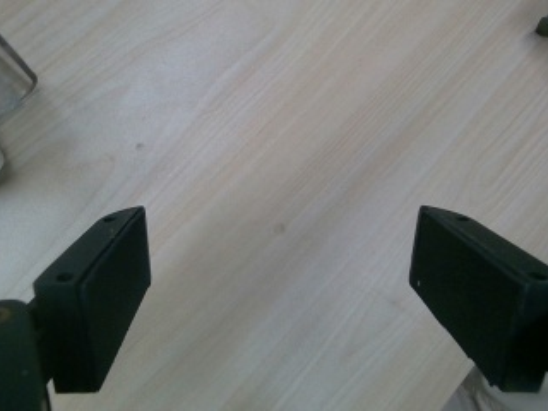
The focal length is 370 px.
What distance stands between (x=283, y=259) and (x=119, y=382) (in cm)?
10.3

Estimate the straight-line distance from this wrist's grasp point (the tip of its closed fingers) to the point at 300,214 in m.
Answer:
0.094

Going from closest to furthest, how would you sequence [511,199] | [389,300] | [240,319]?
[240,319] → [389,300] → [511,199]

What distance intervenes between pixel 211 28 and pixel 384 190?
0.133 meters

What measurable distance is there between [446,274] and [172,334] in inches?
5.56

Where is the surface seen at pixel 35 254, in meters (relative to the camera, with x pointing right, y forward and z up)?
(-0.113, 0.167, -0.023)

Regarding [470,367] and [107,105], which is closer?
[107,105]

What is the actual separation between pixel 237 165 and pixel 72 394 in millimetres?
138

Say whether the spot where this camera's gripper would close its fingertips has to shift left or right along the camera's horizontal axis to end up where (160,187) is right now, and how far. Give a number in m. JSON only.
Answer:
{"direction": "left", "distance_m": 0.059}

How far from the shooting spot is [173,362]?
0.185 metres

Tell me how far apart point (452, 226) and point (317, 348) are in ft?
0.467

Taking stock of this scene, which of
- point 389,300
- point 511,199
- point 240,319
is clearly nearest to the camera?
point 240,319

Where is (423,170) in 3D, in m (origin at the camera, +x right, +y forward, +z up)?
(0.090, 0.232, 0.021)

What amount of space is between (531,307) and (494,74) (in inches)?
8.98

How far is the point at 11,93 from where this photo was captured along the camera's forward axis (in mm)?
165

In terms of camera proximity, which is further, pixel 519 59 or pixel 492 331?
pixel 519 59

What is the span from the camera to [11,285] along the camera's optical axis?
0.537 ft

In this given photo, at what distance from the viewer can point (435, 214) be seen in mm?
95

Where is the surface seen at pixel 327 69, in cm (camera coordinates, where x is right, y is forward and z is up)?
(3.0, 21.4, 7.7)

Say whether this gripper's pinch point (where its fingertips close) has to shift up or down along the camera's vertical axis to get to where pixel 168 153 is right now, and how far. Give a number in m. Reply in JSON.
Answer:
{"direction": "up", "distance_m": 0.034}

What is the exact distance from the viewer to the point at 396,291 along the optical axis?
22.4cm

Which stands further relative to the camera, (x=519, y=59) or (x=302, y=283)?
(x=519, y=59)

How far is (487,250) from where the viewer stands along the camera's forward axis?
0.079 metres

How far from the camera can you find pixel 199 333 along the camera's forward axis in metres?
0.189

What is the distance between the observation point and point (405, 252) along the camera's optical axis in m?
0.226

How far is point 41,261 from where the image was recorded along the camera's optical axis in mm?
168

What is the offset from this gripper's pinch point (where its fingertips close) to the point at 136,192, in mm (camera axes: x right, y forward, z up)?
(-70, 67, 14)
